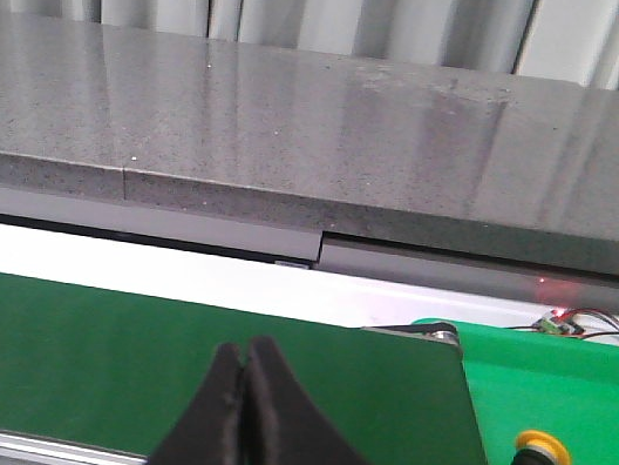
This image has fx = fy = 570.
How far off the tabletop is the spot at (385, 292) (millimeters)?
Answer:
0
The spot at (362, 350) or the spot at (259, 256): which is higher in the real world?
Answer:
spot at (362, 350)
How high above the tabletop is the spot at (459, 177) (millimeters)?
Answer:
88
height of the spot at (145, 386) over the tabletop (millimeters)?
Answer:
66
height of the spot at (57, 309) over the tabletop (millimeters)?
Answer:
68
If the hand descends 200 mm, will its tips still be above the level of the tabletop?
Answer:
yes
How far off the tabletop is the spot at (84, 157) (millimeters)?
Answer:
92
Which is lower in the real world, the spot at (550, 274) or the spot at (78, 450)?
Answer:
spot at (550, 274)
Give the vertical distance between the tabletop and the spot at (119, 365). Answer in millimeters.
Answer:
67
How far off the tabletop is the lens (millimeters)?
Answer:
370
